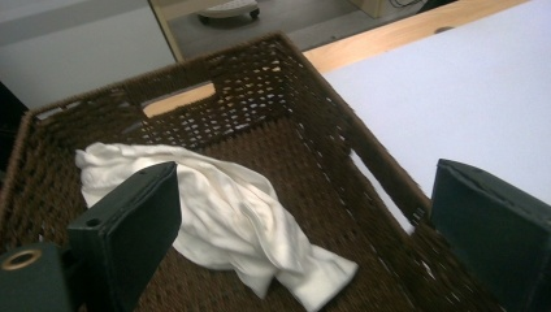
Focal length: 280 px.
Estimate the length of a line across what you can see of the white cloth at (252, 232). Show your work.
True size: about 28.6 cm
Edge pixels: (90, 146), (347, 282)
Size in pixels = sqrt((347 - 90)^2 + (282 - 146)^2) = 291 px
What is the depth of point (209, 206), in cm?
24.1
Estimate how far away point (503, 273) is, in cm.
6.6
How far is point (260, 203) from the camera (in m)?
0.251
